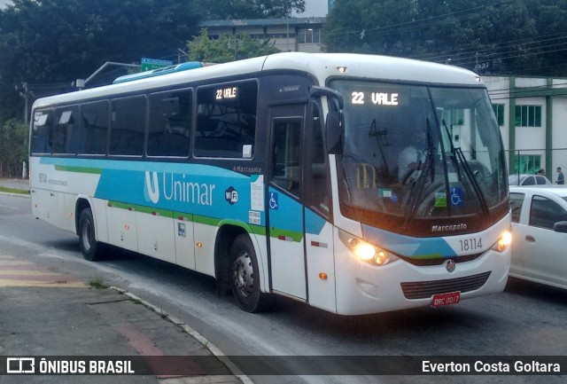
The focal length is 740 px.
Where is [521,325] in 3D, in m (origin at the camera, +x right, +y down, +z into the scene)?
(3.06, 1.71, 9.48)

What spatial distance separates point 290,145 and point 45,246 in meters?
10.3

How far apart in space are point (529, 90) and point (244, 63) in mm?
39455

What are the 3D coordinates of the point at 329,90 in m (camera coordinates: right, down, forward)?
(0.51, -1.14, 8.24)

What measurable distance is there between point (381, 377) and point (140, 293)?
5430 millimetres

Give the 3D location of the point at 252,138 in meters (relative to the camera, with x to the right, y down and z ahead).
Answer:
(-0.42, -0.71, 9.88)

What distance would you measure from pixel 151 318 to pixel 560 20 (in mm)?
51912

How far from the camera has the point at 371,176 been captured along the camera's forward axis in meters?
8.29

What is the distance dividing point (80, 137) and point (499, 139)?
943 cm

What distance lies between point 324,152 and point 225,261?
295cm

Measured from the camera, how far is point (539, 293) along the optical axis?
1149 cm

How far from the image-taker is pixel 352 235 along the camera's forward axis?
8.11 m

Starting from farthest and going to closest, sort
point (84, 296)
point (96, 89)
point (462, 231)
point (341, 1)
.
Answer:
point (341, 1), point (96, 89), point (84, 296), point (462, 231)

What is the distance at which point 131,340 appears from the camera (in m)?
8.12

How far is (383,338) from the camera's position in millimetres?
8852

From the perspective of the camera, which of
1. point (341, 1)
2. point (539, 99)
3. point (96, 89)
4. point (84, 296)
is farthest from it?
point (341, 1)

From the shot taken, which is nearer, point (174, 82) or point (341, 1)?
point (174, 82)

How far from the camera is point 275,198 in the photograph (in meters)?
9.27

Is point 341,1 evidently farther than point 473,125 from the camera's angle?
Yes

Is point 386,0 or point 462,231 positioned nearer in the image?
point 462,231

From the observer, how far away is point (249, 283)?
10.1 metres

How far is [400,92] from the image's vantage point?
28.7 ft

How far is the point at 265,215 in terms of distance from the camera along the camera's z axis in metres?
9.49
